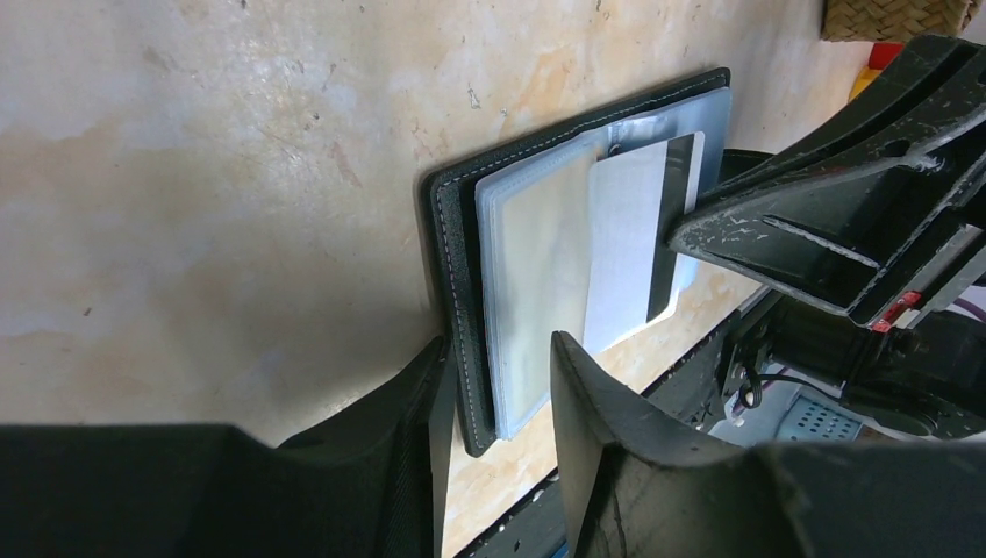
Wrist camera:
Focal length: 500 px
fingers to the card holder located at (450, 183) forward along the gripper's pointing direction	17 mm
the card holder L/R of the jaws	left
